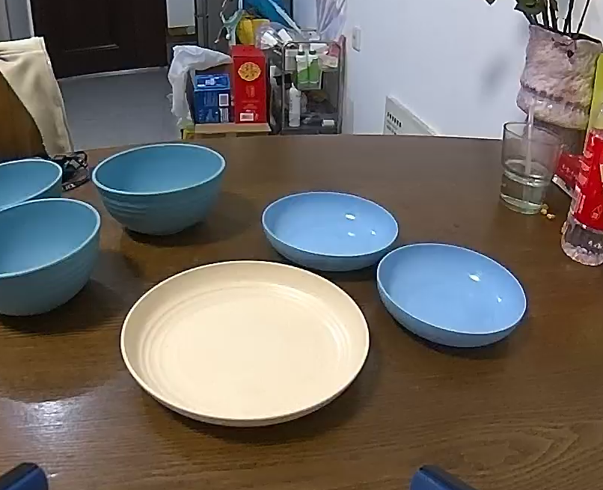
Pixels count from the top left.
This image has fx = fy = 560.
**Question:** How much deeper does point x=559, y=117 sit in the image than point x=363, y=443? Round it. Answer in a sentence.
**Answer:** Along the viewing axis, point x=559, y=117 lies beyond point x=363, y=443 by 0.43 metres.

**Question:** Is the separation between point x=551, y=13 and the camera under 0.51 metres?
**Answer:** No.

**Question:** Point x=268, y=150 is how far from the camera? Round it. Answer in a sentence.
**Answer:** The camera sees point x=268, y=150 at a depth of 0.88 metres.

